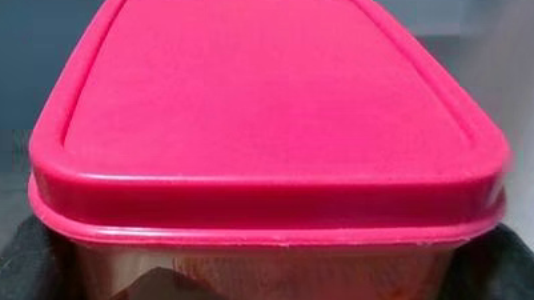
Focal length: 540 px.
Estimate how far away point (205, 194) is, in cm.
6.1
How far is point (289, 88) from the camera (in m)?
0.082
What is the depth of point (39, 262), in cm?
6.8
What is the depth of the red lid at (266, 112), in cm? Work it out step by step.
Real size ~ 6.0 cm
Edge pixels: (43, 112), (482, 112)
Size in pixels = 482 - 43 = 439 px
Depth = focal length * real size / size in pixels = 540 * 6.0 / 439 = 7.4 cm
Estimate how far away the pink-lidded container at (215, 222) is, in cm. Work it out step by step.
Real size ~ 5.4 cm
Edge pixels: (45, 222), (496, 222)
Size in pixels = 496 - 45 = 451 px
Depth = focal length * real size / size in pixels = 540 * 5.4 / 451 = 6.5 cm
